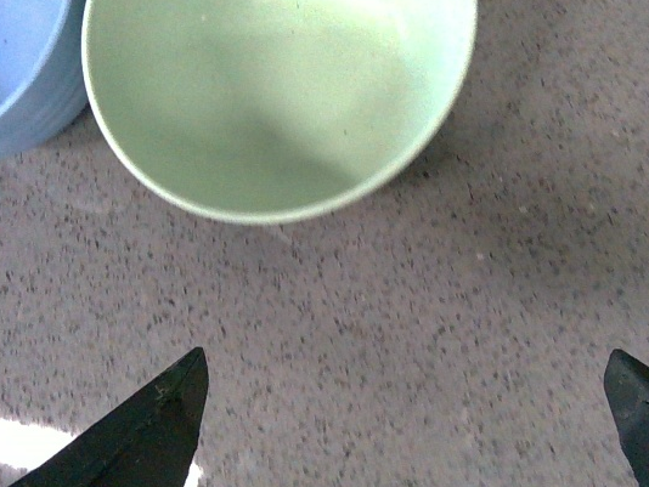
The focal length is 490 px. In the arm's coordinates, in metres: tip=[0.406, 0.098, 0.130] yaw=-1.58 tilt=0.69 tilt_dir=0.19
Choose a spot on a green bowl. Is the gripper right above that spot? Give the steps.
Green bowl: at (277, 77)
Going straight down, the gripper lands at: (414, 344)
Gap right in the picture ≈ -0.060 m
Gap up in the picture ≈ 0.117 m
Picture right, in the arm's axes = (cos(yaw), sin(yaw)) = (cos(-1.58), sin(-1.58)) = (-0.009, -1.000)
Picture up, in the arm's axes = (-sin(yaw), cos(yaw)) = (1.000, -0.009)
Move = gap right × picture right + gap up × picture up = -0.060 × (-0.009, -1.000) + 0.117 × (1.000, -0.009) = (0.118, 0.059) m
Goal = tip + move = (0.406, 0.098) + (0.118, 0.059) = (0.524, 0.157) m
Length of the move = √(0.118² + 0.059²) = 0.132 m
Lined up (within 0.02 m)? 0.132 ≥ 0.02, so no
